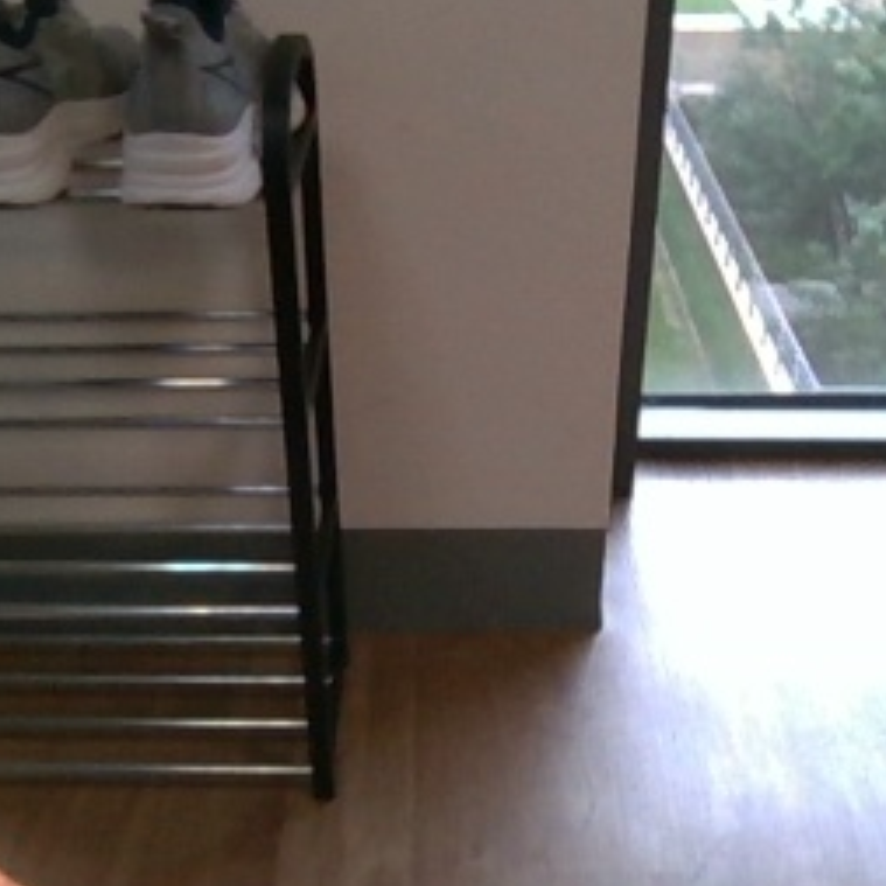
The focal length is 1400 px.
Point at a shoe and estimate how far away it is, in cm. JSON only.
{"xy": [194, 103], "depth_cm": 85.4}
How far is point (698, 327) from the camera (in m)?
1.586
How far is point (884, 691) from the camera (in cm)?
127.1
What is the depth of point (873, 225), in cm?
152.6
